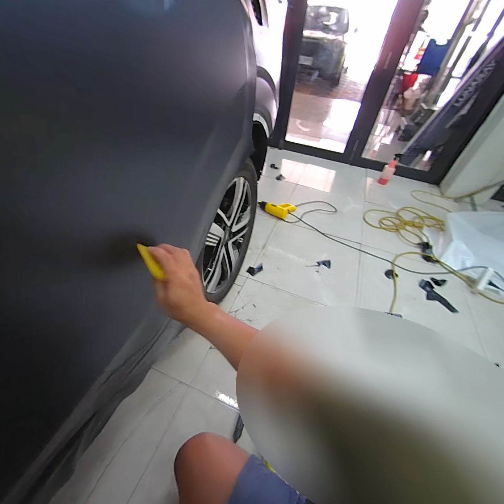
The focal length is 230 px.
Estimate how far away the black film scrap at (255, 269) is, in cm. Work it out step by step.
Endpoints: (246, 272), (263, 267)
Actual size: about 10.3 cm
Size in pixels = sqrt((263 - 246)^2 + (272 - 267)^2) = 18 px
Distance = focal length * actual size / size in pixels = 230 * 10.3 / 18 = 131.6 cm
